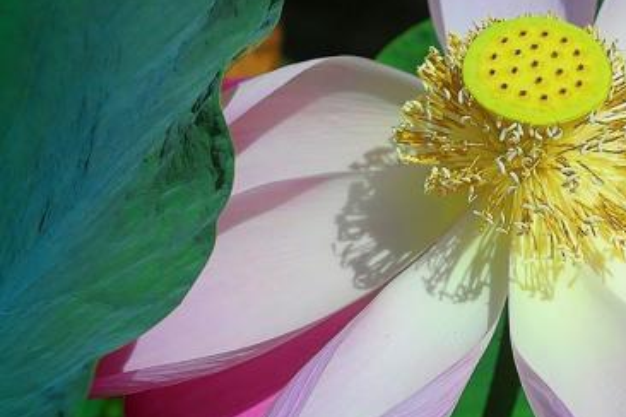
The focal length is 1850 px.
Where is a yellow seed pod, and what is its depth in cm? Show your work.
Location: (537, 70)
Opposite edges: (464, 62), (611, 77)
Size in pixels = sqrt((611 - 464)**2 + (77 - 62)**2) = 148 px
Real size ~ 3.1 cm
Distance = focal length * real size / size in pixels = 1850 * 3.1 / 148 = 38.8 cm
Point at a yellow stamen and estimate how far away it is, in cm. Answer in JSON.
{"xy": [543, 156], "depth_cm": 39.6}
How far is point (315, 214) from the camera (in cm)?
40.1
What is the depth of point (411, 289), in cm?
39.0
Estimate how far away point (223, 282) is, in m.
0.382
